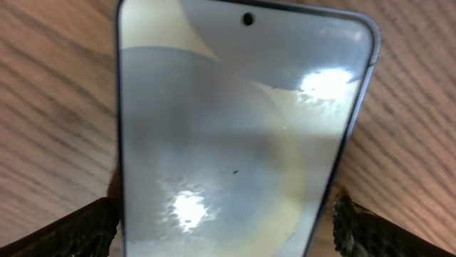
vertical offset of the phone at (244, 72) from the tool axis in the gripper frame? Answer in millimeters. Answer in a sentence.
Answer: It's 55 mm up.
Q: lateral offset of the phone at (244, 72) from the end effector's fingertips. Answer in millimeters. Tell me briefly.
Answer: 6 mm to the right, roughly.
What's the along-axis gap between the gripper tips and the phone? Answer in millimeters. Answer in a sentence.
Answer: That'd be 5 mm.
